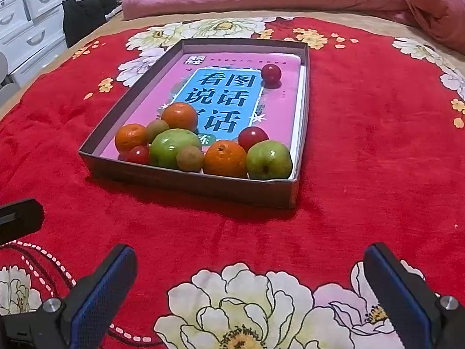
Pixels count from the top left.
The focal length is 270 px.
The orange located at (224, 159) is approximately 3.5 cm in width.
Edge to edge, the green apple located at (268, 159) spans 3.6 cm.
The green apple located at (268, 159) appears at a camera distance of 21.5 cm.
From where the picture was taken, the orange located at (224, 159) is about 22.6 cm away.
